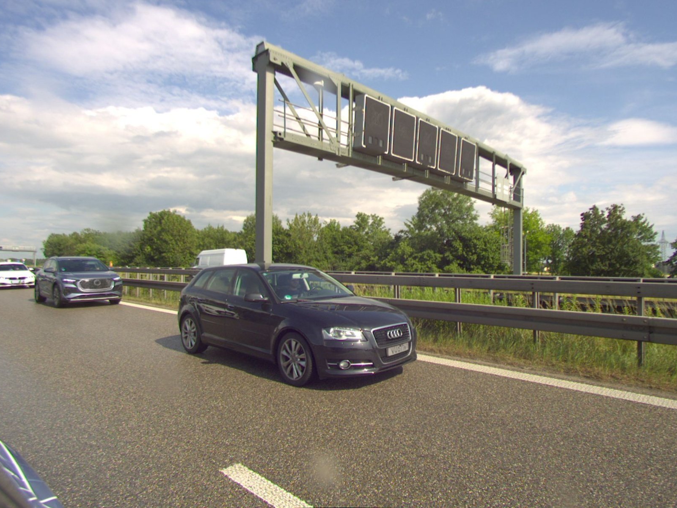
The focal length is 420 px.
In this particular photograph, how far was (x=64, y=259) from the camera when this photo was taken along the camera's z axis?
15.1 meters

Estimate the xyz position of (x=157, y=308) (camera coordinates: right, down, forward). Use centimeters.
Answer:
(-560, 165, 1325)

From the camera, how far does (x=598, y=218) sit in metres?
37.8

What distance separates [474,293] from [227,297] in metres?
4.47

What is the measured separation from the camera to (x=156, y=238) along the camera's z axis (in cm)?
7997

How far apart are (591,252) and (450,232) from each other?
44.0 ft

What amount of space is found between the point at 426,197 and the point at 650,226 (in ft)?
190

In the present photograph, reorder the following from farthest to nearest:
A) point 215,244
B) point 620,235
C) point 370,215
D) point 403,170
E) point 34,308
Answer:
1. point 215,244
2. point 370,215
3. point 620,235
4. point 403,170
5. point 34,308

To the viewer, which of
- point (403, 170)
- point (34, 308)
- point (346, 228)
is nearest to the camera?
point (34, 308)

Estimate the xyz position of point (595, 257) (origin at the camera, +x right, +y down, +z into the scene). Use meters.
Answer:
(24.06, 0.30, 38.90)

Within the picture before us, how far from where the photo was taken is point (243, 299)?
5.77 metres

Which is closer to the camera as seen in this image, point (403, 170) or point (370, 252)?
point (403, 170)

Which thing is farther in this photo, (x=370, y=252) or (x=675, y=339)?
(x=370, y=252)

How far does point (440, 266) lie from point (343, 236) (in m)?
15.9

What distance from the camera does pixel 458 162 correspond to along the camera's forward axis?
19.9 metres

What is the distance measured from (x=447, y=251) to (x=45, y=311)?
102 ft

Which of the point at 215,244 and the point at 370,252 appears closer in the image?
the point at 370,252

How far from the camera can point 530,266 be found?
4238 cm

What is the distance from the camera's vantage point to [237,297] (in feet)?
18.7

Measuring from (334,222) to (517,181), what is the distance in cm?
3566

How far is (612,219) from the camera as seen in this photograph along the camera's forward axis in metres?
37.6

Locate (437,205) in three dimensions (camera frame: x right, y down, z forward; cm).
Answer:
(892, -423, 3775)

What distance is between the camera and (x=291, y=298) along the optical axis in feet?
23.3
